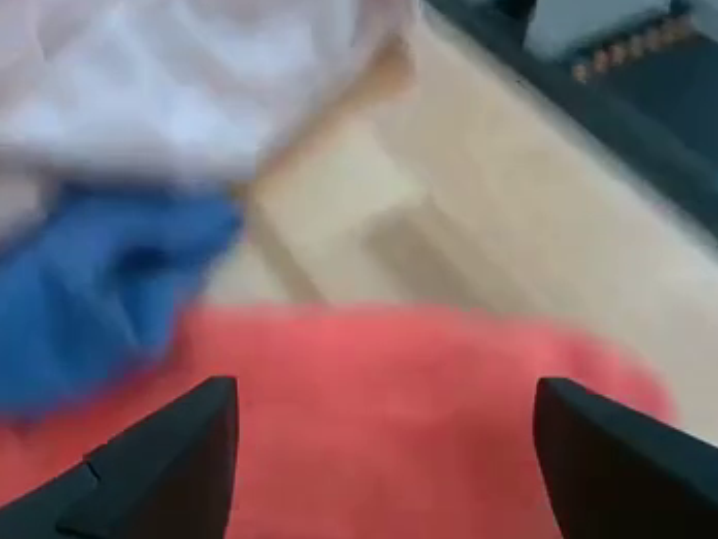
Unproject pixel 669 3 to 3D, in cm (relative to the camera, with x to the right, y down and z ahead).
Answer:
(79.9, -68.6, 177.8)

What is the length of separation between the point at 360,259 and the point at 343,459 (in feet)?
0.199

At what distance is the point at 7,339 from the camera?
0.426 ft

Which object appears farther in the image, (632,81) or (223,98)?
(632,81)

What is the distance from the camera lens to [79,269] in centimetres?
13.7

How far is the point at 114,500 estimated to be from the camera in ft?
0.207

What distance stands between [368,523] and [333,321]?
0.157ft

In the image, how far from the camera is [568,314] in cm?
16.7

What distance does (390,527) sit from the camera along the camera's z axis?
121mm

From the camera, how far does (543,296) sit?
17.0 centimetres

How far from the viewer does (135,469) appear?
0.070 m

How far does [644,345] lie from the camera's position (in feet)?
0.535

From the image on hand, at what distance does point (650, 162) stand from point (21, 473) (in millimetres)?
185

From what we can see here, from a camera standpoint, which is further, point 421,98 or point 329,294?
point 421,98

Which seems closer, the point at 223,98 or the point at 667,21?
the point at 223,98

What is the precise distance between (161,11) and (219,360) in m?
0.098

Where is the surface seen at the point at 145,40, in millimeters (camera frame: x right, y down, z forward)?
(-56, -60, 175)

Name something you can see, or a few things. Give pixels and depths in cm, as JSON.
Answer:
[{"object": "blue garment", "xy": [54, 296], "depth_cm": 13.4}]
